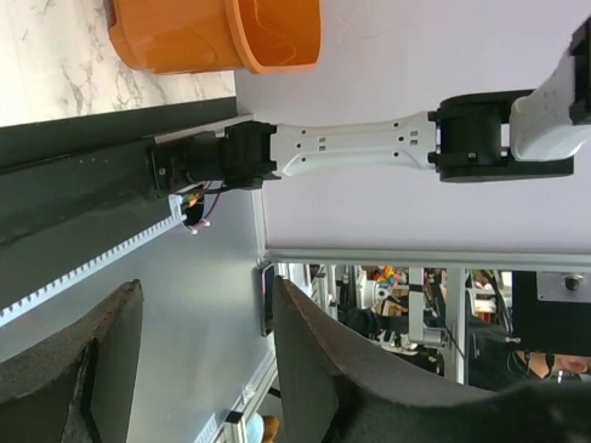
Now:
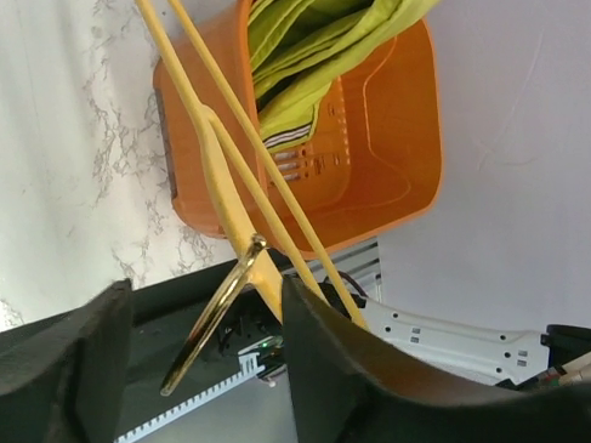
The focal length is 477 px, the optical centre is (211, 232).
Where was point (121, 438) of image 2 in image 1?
[85, 266]
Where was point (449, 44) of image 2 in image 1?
out of view
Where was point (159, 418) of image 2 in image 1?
[109, 252]
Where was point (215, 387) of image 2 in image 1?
[153, 228]
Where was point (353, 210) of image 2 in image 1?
hidden
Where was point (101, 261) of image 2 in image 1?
[54, 77]
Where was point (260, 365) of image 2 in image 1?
[183, 214]
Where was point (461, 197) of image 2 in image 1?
[327, 69]
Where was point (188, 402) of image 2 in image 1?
[134, 238]
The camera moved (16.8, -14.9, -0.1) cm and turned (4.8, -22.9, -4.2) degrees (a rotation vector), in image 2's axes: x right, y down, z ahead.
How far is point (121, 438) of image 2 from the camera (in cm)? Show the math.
In image 1: (85, 266)
Lens distortion: small
Without the rotation = (85, 266) rotated by (-4.8, 22.9, 4.2) degrees = (275, 303)
Shift in x = 275 - 121 = 154 px
Pixels from centre = 275 - 211 = 64 px
Depth = (focal length * move right - pixels from centre * move ahead) / shift = (477 * 16.8 - 64 * (-0.1)) / 154 = (8013.6 - (-6.4)) / 154 = 8020 / 154 = 52.1 cm
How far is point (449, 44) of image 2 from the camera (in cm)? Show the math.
In image 1: out of view, so can't triangulate
Depth by eye ≈ 70.9 cm
